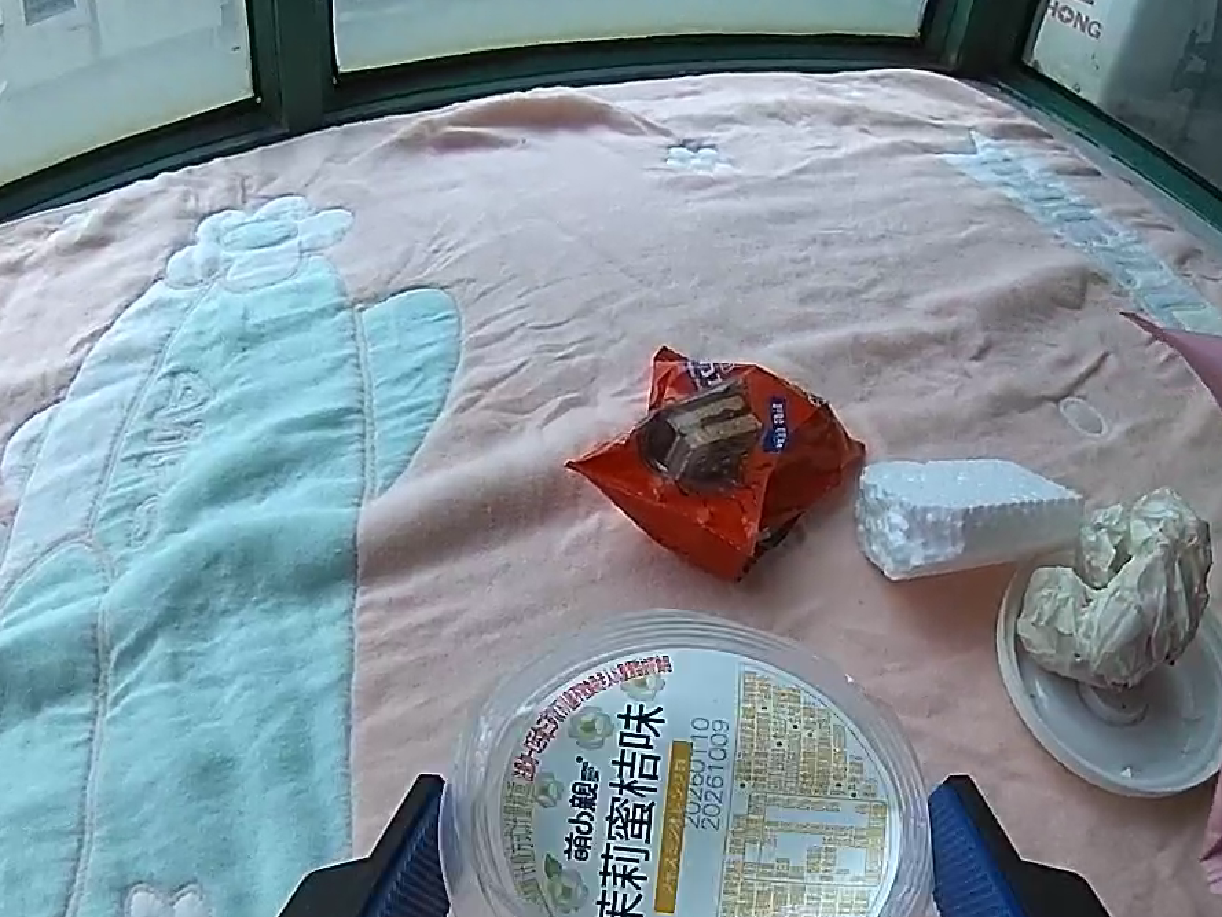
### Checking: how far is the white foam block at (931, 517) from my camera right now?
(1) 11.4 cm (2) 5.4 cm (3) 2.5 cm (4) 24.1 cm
4

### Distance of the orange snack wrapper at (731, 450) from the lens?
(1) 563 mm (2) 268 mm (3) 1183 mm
2

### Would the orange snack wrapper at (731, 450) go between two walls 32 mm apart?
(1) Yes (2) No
2

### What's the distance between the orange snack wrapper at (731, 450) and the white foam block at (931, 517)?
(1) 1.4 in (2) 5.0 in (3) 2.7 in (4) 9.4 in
3

